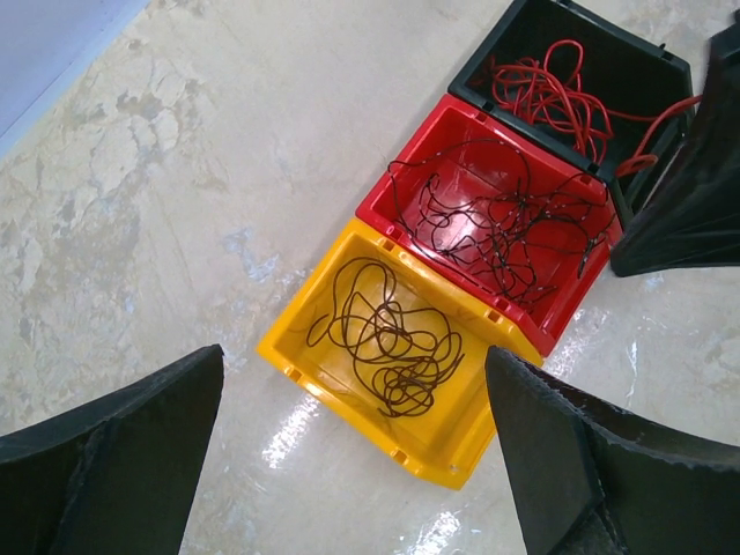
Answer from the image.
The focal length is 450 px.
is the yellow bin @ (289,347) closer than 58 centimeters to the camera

yes

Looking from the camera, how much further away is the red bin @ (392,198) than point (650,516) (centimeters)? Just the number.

29.3

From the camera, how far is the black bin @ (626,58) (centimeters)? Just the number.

35.4

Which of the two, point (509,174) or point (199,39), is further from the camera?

point (199,39)

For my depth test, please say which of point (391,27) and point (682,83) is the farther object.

point (391,27)

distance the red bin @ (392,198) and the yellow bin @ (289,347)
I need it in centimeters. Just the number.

13.9

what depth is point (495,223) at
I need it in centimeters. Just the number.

39.8

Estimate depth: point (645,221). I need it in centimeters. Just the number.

23.1

